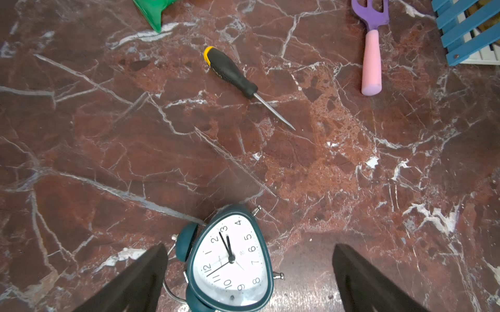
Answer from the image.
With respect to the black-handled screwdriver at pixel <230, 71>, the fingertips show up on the right side of the frame.
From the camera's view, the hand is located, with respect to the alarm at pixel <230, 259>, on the right.
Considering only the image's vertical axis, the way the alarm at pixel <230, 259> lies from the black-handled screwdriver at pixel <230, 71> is down.
